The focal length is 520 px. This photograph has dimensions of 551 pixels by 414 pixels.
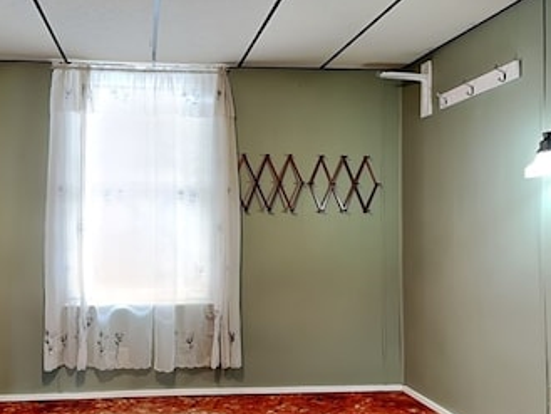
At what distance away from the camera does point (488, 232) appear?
3162mm

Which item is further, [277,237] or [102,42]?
[277,237]

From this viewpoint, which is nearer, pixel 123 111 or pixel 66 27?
pixel 66 27

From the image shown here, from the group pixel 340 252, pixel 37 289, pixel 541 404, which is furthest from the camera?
pixel 340 252

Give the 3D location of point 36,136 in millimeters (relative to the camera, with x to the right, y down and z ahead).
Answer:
(-1646, -494, 3405)

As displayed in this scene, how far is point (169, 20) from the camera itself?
9.41 ft

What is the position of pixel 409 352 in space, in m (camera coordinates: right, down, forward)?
(0.93, 1.05, 3.95)

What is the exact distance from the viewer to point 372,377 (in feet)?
13.0

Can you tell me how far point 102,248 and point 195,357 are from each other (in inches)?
39.4

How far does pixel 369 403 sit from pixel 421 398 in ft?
1.21

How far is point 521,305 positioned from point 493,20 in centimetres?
152

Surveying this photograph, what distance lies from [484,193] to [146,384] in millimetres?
2442

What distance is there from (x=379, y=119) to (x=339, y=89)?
37cm

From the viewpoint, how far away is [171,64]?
3583 millimetres

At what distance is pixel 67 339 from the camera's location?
332cm

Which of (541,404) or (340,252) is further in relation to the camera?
(340,252)

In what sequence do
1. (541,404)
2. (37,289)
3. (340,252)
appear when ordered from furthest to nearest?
(340,252)
(37,289)
(541,404)

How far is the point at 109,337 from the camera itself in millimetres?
3408

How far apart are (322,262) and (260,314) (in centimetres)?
59

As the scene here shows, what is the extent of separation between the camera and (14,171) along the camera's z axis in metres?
3.35

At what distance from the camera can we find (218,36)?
3.13 meters

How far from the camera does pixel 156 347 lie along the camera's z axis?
3.47m

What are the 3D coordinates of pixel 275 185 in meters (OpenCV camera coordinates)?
(-0.02, -0.15, 3.84)
